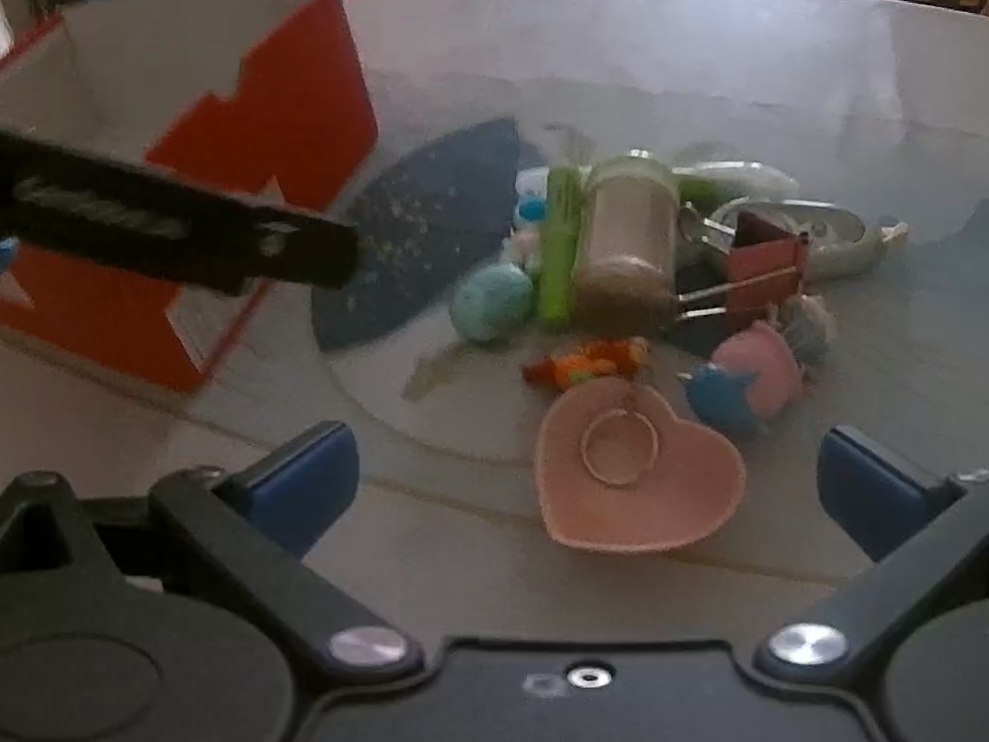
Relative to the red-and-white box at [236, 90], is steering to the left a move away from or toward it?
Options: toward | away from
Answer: toward
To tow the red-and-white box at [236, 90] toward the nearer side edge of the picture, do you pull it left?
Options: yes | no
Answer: yes
